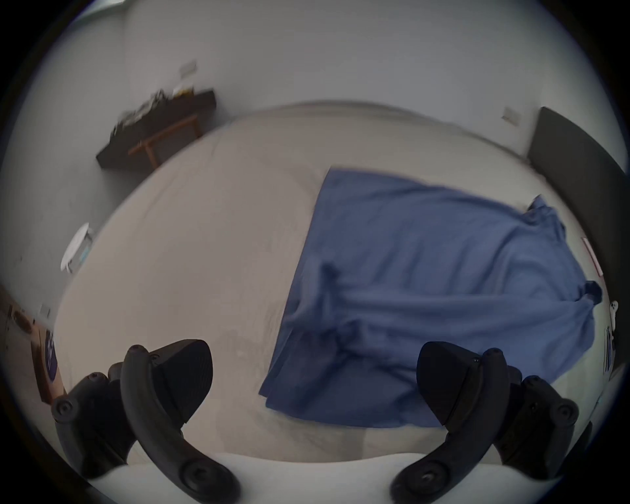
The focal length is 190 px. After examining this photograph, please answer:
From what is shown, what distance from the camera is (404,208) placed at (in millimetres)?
240

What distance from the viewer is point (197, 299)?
0.17 metres

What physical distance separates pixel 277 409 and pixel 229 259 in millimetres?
162

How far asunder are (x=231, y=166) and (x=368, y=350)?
0.42m

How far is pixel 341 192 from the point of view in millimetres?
267

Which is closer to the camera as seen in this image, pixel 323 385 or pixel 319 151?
pixel 323 385

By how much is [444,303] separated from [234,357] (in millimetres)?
199

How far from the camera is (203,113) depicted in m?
0.97

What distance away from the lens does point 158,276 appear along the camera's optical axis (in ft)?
0.62

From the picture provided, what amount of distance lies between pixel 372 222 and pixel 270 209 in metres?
0.14

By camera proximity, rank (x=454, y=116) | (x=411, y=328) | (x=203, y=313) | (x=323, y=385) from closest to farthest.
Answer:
(x=323, y=385) < (x=411, y=328) < (x=203, y=313) < (x=454, y=116)

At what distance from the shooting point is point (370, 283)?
171mm

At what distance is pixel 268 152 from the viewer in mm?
393

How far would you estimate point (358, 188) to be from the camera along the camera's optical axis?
0.893ft

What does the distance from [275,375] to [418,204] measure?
0.28m

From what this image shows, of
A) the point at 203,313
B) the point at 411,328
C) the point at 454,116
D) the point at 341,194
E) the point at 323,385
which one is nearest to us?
the point at 323,385

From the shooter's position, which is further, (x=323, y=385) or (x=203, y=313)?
(x=203, y=313)

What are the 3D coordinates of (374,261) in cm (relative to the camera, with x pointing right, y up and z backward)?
(6.1, -0.8, -18.7)

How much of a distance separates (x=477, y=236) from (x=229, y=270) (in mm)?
333

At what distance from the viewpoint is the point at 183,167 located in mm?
416

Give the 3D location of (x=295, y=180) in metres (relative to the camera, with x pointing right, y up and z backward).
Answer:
(-0.034, 0.120, -0.296)

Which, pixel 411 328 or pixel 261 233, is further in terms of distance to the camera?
pixel 261 233

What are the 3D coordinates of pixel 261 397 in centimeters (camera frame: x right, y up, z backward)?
(-4.3, -11.3, -11.3)
